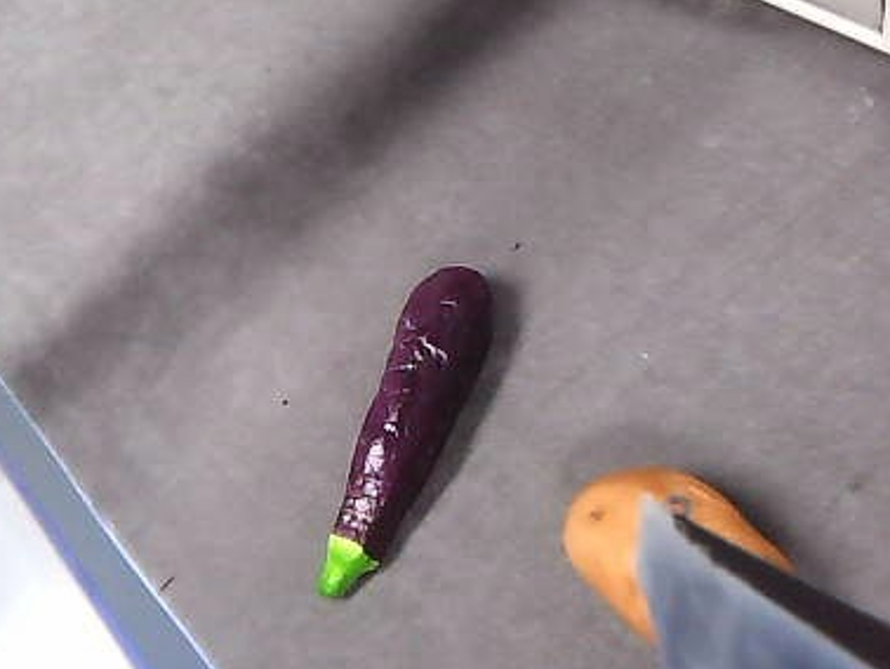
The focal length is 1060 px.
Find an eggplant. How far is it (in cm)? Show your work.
Location: (417, 389)
Opposite edges: (356, 590), (467, 267)
Size in the image = sqrt((467 - 356)^2 + (590 - 267)^2) = 342 px
True size: about 16.2 cm
Depth = focal length * true size / size in the image = 1060 * 16.2 / 342 = 50.2 cm
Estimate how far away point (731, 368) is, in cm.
47.3
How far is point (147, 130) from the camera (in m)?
0.679
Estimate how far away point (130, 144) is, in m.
0.679
